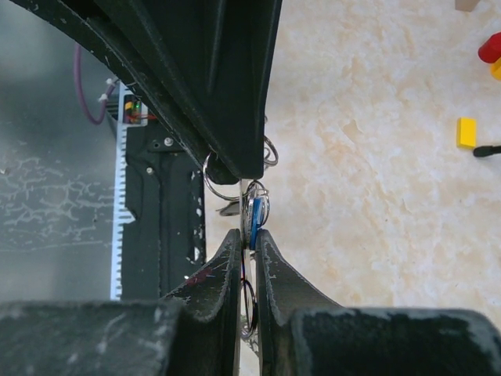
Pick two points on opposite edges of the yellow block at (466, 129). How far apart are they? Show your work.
Actual span ≈ 5.1 cm
Edge pixels: (466, 117), (466, 147)
Span in pixels = 147 − 117 = 30 px
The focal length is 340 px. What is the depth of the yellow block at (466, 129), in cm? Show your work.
Depth = focal length × actual span ÷ span in pixels = 340 × 5.1 ÷ 30 = 57.8 cm
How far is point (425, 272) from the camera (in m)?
0.492
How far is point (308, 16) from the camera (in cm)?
61.4
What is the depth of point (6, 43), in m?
0.567
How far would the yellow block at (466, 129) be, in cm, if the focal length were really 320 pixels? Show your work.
Depth = focal length × actual span ÷ span in pixels = 320 × 5.1 ÷ 30 = 54.4 cm
